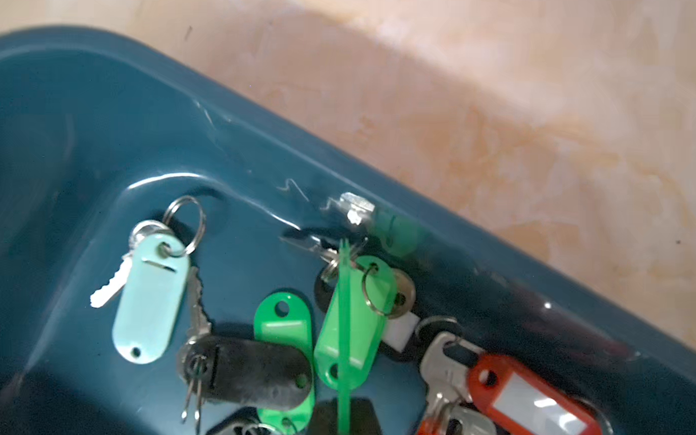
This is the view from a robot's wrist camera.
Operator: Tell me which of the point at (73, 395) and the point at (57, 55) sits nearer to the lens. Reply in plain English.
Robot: Between the point at (57, 55) and the point at (73, 395), the nearer to the camera turns out to be the point at (57, 55).
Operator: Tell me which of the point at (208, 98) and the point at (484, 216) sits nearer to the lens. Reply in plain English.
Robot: Between the point at (484, 216) and the point at (208, 98), the nearer to the camera turns out to be the point at (208, 98).
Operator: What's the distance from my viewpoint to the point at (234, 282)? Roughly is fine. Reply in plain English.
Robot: In this image, the depth of the point at (234, 282) is roughly 5 inches.
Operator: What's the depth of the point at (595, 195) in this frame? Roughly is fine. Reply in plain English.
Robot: Seen from the camera, the point at (595, 195) lies at a depth of 5 inches.
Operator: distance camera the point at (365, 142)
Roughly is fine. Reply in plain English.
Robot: Along the camera's viewing axis, the point at (365, 142) is 6 inches out.
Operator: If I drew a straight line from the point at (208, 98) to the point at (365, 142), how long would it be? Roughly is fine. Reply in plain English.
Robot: A straight line from the point at (208, 98) to the point at (365, 142) would be 3 inches long.
